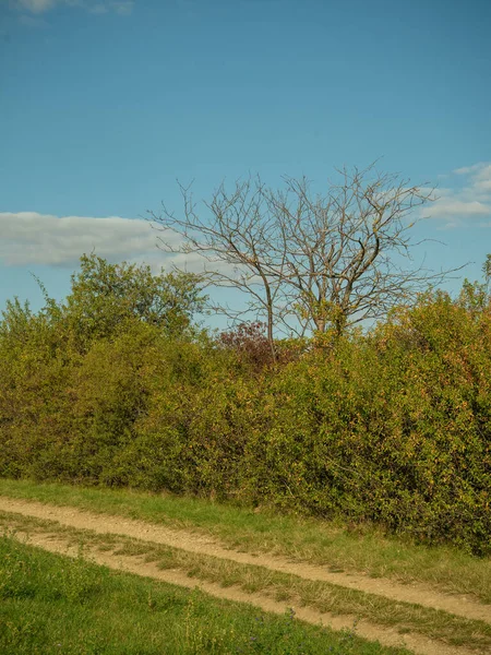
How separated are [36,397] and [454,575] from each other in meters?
13.8

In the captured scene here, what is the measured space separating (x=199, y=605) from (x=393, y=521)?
482 centimetres

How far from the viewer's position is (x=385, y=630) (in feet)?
22.3

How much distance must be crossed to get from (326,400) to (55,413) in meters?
9.46

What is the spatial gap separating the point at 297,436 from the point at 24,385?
10.3m

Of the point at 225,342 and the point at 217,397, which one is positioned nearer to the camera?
the point at 217,397

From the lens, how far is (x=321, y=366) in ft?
40.0

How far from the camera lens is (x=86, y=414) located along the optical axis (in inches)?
683

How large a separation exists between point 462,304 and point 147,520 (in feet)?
23.1

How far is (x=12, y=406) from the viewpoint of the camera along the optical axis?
19891mm

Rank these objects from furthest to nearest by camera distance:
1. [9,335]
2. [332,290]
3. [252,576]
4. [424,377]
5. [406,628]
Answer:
[9,335] → [332,290] → [424,377] → [252,576] → [406,628]

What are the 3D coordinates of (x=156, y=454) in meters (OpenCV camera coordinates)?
(-2.00, 2.85, 15.22)

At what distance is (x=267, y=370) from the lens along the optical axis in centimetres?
1434

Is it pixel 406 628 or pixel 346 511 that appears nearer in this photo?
pixel 406 628

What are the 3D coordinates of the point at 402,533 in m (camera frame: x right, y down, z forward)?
(2.42, 3.18, 10.47)

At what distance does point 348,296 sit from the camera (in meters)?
17.6

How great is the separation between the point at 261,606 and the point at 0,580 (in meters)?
2.80

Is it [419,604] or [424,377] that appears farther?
[424,377]

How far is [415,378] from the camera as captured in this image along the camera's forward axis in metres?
10.5

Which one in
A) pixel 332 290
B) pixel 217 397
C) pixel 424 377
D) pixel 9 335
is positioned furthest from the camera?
pixel 9 335

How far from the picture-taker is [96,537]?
37.0 ft

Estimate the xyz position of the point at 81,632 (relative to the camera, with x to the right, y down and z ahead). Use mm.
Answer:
(-1416, 2630, 5848)

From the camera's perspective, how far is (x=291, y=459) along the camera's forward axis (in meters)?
12.4
